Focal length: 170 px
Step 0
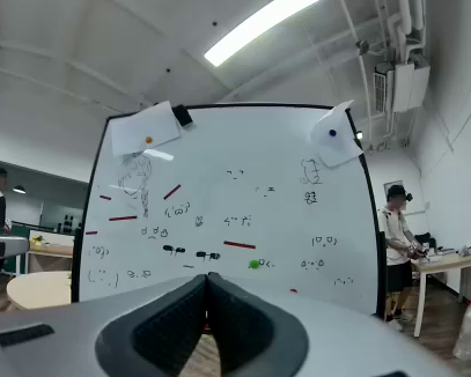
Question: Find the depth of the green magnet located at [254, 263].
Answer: 21.4 inches

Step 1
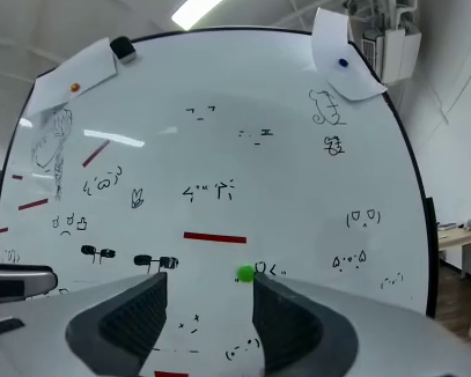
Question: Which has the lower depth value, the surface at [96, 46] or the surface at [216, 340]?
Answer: The surface at [216, 340]

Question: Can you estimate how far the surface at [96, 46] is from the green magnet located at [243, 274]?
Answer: 29.6 inches

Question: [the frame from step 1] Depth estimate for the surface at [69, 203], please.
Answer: 10.4 inches

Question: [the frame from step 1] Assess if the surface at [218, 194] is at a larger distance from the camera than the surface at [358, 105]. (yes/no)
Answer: No

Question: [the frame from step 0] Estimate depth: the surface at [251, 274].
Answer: 20.9 inches

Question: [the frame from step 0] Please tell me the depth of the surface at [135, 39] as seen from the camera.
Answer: 65.9 inches

